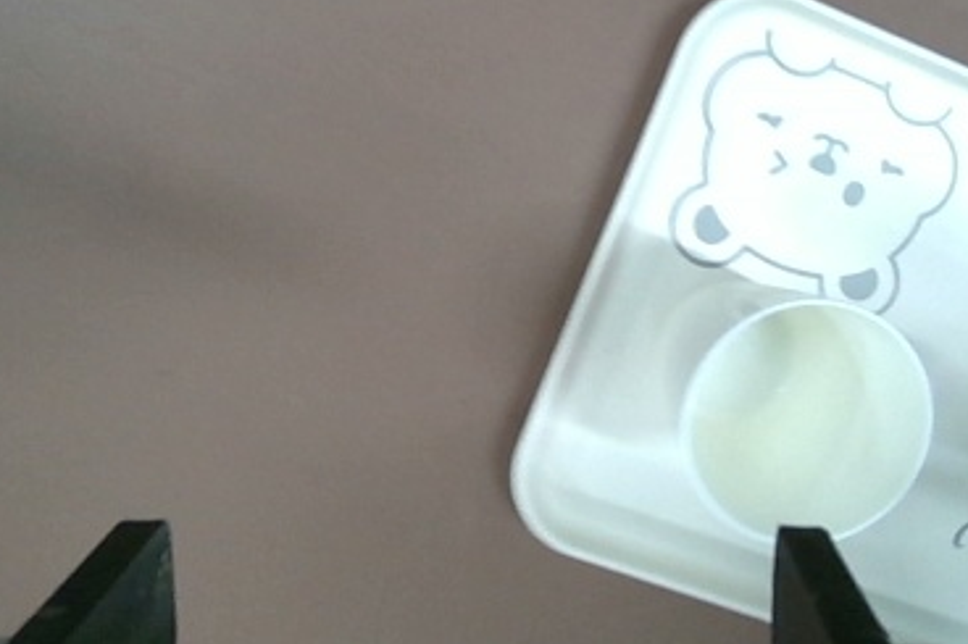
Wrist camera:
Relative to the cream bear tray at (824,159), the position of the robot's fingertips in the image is lower.
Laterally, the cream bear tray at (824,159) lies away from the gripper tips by 117 millimeters to the right.
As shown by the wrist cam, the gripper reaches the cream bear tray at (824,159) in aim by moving up.
